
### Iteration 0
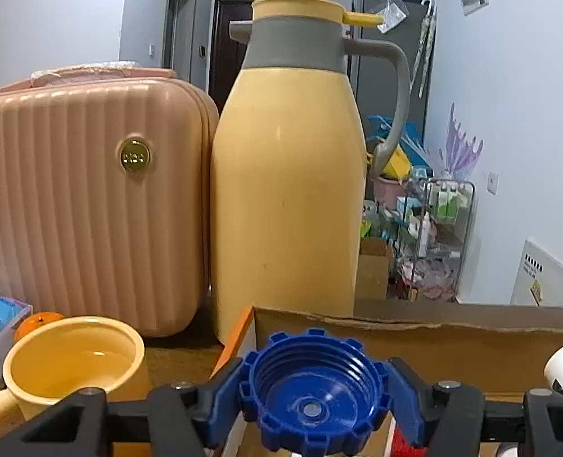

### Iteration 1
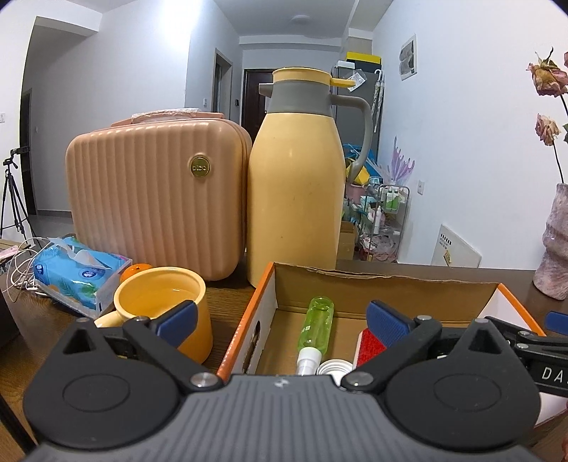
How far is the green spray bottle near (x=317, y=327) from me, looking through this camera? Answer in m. 0.269 meters
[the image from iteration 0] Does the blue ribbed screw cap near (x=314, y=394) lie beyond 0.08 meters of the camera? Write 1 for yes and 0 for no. 1
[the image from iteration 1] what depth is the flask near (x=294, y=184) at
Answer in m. 0.321 meters
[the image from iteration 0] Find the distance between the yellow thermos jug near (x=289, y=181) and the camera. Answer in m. 0.325 meters
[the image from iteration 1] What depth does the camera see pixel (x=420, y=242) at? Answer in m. 1.575 meters
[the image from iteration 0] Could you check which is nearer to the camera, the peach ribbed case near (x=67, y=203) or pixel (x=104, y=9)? the peach ribbed case near (x=67, y=203)
